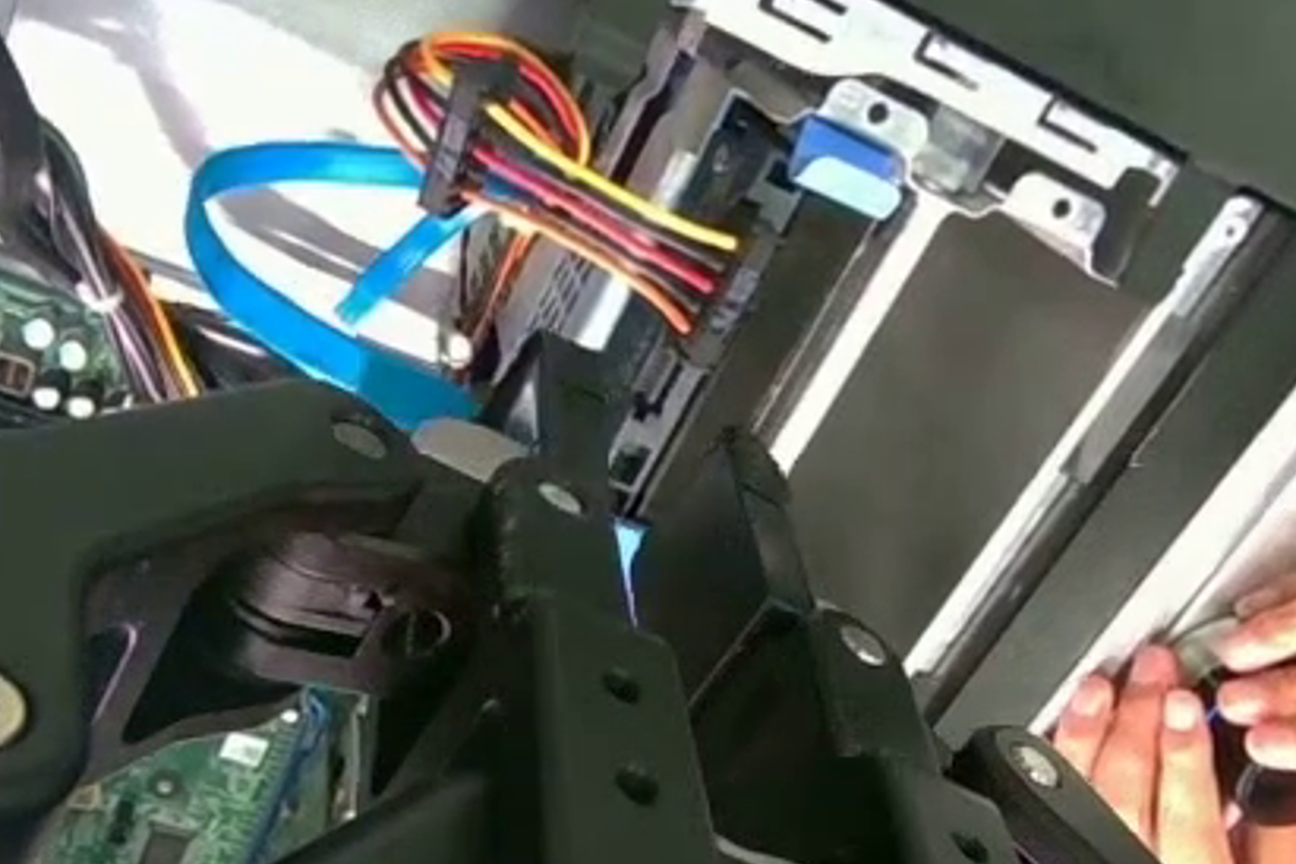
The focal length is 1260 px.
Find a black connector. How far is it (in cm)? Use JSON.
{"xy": [484, 86], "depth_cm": 18.9}
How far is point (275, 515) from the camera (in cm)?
10.1
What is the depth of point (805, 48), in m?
0.171
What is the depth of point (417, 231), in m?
0.280
